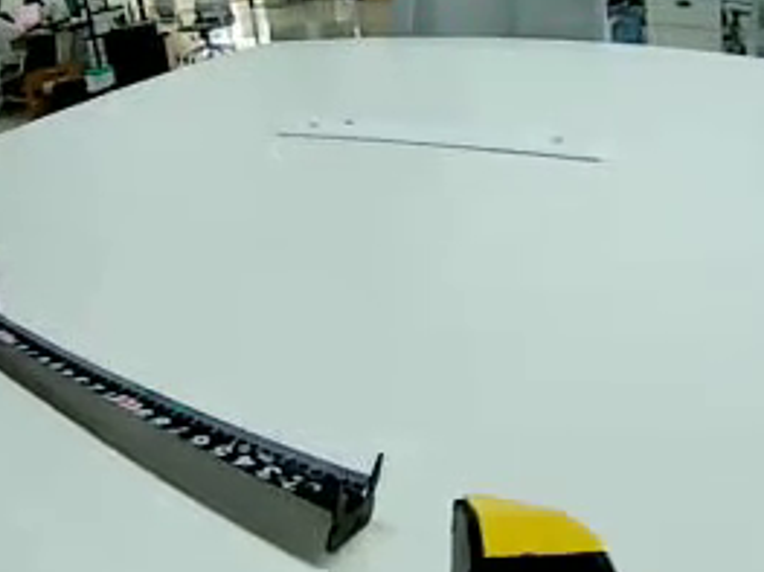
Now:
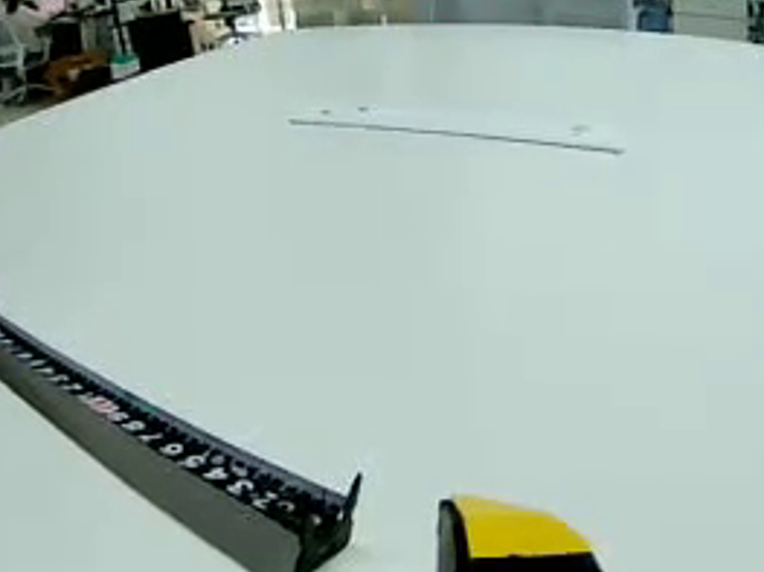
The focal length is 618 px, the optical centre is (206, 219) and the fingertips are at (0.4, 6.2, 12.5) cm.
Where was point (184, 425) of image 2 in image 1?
[209, 418]
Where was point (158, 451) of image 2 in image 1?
[186, 443]
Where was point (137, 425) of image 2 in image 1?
[163, 420]
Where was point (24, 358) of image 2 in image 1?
[42, 362]
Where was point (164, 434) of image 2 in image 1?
[190, 427]
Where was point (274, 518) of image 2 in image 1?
[304, 497]
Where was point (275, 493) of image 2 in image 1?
[301, 476]
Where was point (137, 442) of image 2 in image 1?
[166, 436]
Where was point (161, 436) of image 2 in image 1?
[188, 429]
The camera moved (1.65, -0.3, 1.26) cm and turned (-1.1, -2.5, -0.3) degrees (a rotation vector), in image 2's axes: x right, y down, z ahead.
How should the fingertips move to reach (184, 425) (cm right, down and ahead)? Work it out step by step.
Match in image 1: (209, 418)
Lens distortion: small
With the camera's turn undone = (209, 418) rotated by (1.1, 2.5, 0.3) degrees = (235, 405)
Parallax in x = 235 - 184 = 51 px
Pixels from centre = 235 - 206 = 29 px
Depth = (focal length * move right - pixels from centre * move ahead) / parallax = (618 * 1.65 - 29 * 1.26) / 51 = (1019.7 - 36.54) / 51 = 983.16 / 51 = 19.3 cm
Right of the camera ~ -0.7 cm
Down from the camera ~ 6.7 cm
Offset = (right, down, depth) - fingertips = (-0.7, 6.7, 19.3) - (0.4, 6.2, 12.5) = (-1.1, 0.5, 6.8) cm
Between the fingers? no
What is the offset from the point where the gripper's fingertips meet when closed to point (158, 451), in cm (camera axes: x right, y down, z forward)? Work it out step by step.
Match in image 1: (186, 443)
Lens distortion: small
With the camera's turn undone = (186, 443) rotated by (1.1, 2.5, 0.3) degrees = (212, 430)
Parallax in x = 212 - 158 = 54 px
Pixels from centre = 212 - 206 = 6 px
Depth = (focal length * move right - pixels from centre * move ahead) / parallax = (618 * 1.65 - 6 * 1.26) / 54 = (1019.7 - 7.56) / 54 = 1012.14 / 54 = 18.7 cm
Right of the camera ~ -1.5 cm
Down from the camera ~ 7.4 cm
Offset = (right, down, depth) - fingertips = (-1.5, 7.4, 18.7) - (0.4, 6.2, 12.5) = (-1.9, 1.2, 6.2) cm
Between the fingers? no
